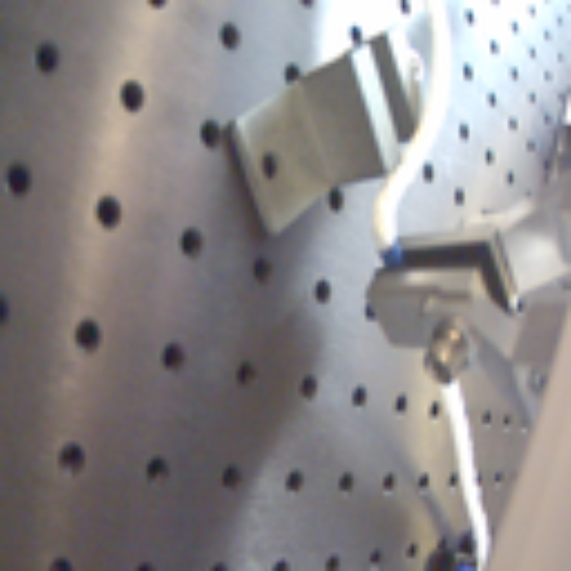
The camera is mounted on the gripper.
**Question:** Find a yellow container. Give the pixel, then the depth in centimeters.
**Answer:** no yellow container in this image

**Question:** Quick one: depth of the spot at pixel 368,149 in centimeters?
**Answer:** 13.5 centimetres

